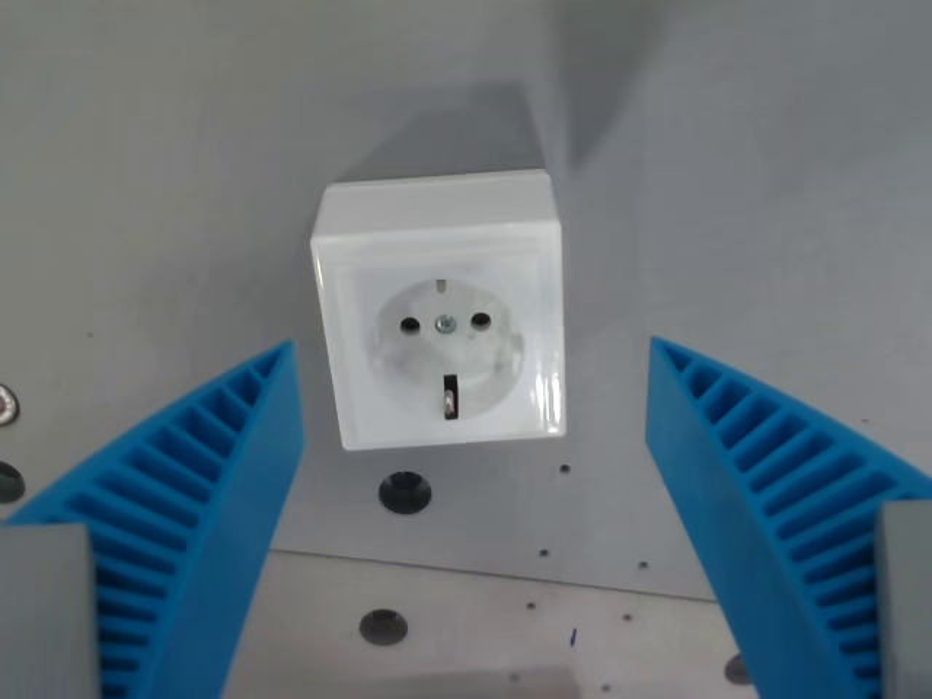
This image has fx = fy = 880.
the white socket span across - 59 mm
